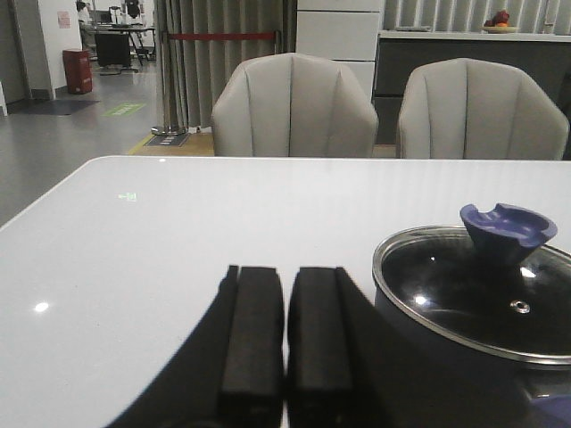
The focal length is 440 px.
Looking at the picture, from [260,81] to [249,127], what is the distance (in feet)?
0.454

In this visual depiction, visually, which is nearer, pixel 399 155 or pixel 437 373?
pixel 437 373

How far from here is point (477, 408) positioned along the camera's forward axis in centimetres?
6.5

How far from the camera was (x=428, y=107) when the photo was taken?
1276 mm

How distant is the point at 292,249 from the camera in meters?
0.546

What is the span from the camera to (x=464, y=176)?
81.8 cm

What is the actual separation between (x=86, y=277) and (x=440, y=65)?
3.813 feet

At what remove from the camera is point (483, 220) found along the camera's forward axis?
32.0cm

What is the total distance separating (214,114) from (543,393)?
1090 mm

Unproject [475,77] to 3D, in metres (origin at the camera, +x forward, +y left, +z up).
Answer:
(1.300, -0.560, 0.345)

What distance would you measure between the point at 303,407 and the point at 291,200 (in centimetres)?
62.5

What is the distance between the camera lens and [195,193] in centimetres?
72.0

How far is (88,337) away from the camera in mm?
387

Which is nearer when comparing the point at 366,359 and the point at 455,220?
the point at 366,359

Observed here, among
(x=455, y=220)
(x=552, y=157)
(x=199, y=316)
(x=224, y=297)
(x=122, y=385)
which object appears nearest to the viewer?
(x=224, y=297)

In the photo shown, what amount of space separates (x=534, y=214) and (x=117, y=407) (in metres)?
0.330

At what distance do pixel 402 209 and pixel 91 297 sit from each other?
1.466ft

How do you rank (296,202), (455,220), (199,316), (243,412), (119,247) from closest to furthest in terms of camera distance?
(243,412) → (199,316) → (119,247) → (455,220) → (296,202)

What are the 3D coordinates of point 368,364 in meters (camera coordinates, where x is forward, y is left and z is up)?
(0.074, -0.014, -0.028)

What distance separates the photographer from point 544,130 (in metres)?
1.221

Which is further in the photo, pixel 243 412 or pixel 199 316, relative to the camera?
pixel 199 316

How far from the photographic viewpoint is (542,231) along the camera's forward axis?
0.969ft

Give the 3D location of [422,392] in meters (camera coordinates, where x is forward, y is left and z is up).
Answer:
(0.067, -0.021, -0.030)
